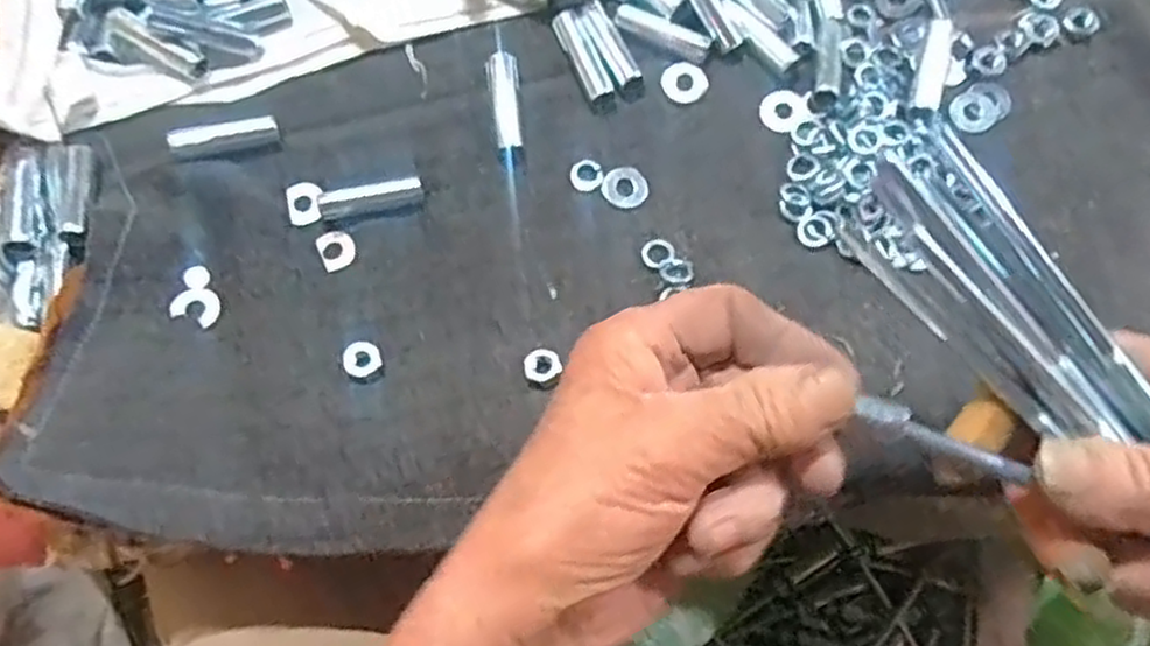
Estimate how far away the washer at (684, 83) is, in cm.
37.3
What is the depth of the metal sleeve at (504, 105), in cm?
36.4
